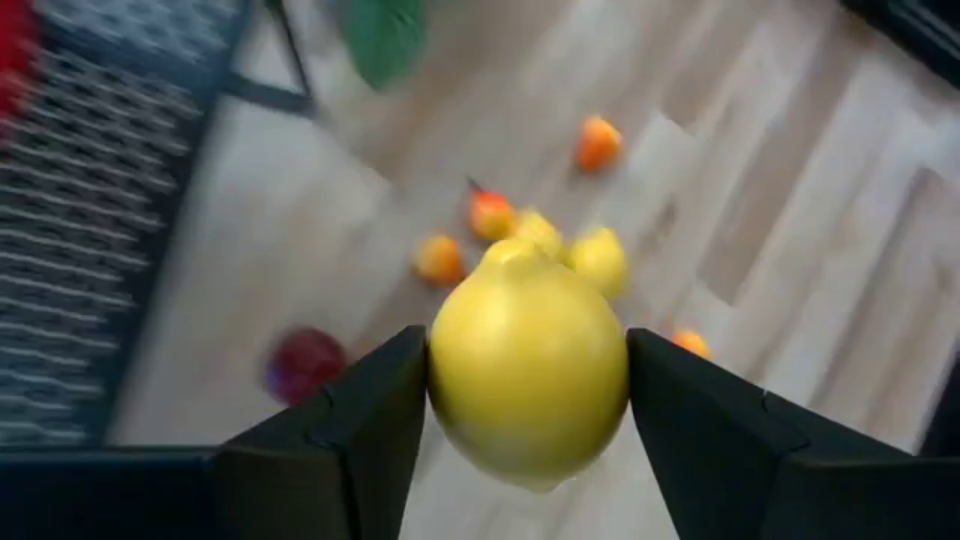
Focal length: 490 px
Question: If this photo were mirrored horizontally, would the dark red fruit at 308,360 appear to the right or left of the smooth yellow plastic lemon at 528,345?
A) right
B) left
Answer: A) right

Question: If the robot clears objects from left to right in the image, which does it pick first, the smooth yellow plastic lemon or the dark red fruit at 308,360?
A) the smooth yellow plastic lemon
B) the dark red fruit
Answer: B) the dark red fruit

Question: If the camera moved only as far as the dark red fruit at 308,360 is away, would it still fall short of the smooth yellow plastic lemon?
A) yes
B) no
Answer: B) no

